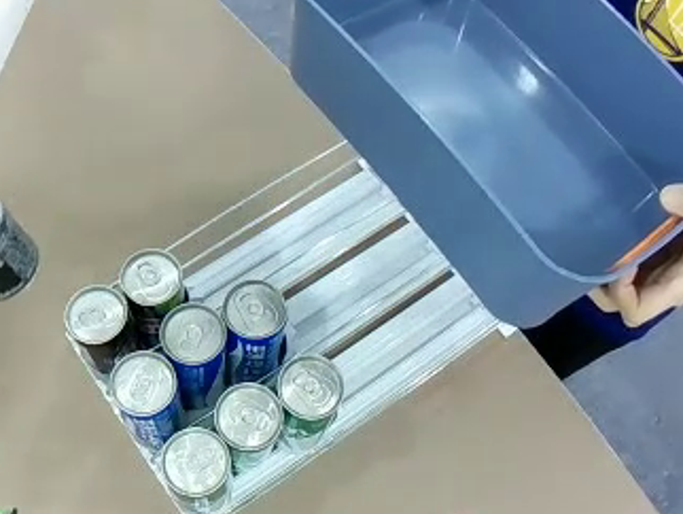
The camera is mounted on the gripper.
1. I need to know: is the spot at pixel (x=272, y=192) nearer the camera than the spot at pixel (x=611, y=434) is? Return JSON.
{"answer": true}
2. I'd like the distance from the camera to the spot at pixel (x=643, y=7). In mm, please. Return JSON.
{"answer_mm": 602}
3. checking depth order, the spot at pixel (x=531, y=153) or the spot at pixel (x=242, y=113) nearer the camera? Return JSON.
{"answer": "spot at pixel (x=531, y=153)"}
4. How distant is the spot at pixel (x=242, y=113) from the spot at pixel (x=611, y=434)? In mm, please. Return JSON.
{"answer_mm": 1291}
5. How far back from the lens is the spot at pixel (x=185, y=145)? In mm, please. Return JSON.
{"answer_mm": 822}
